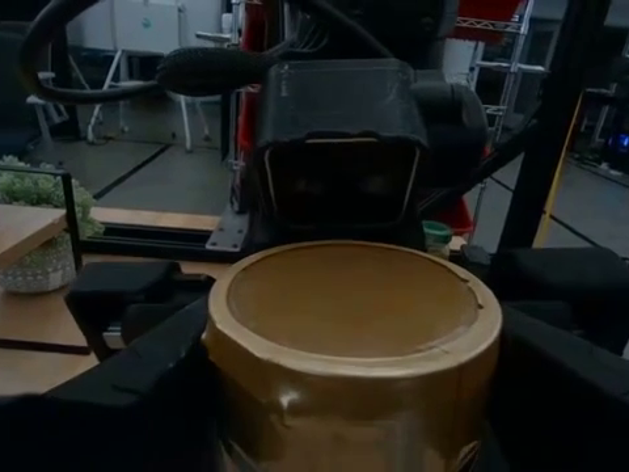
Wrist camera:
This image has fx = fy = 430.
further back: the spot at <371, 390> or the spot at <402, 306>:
The spot at <402, 306>
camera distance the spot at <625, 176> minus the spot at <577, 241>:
6 ft
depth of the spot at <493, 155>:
2 ft
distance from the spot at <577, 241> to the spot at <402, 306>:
11 ft
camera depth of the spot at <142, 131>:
16 ft
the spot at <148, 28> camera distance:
15 ft
